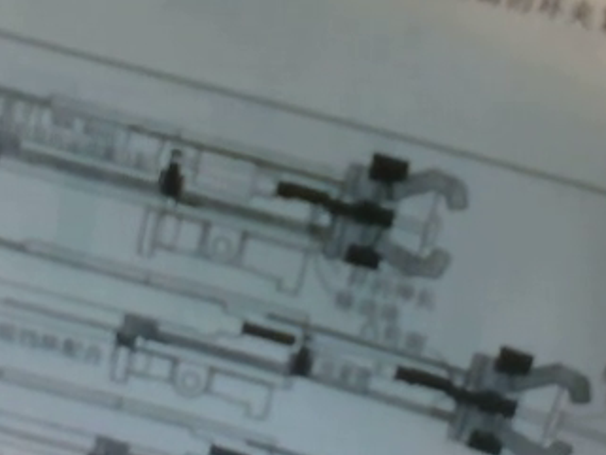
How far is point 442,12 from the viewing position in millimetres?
114

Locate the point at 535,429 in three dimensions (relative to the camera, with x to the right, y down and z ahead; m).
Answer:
(0.025, 0.022, 0.124)

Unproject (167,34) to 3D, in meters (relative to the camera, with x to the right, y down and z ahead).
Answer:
(-0.014, -0.020, 0.121)

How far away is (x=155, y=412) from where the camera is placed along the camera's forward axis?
131 millimetres

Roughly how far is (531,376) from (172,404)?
4.0 cm

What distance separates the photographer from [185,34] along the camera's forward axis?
120 mm

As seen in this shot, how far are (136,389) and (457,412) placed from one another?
37mm

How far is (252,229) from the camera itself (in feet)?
0.408

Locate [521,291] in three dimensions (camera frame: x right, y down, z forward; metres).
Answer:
(0.023, 0.007, 0.120)

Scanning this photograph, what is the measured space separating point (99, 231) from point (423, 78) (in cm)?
4.0

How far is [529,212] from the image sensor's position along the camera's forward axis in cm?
11.8

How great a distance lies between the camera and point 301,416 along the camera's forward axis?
0.127 metres

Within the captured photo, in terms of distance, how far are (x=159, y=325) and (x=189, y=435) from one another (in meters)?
0.013

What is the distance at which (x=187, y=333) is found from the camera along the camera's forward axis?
128mm

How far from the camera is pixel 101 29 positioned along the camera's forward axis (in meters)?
0.123

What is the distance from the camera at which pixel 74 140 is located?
0.126 meters

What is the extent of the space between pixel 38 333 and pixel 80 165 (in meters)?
0.021
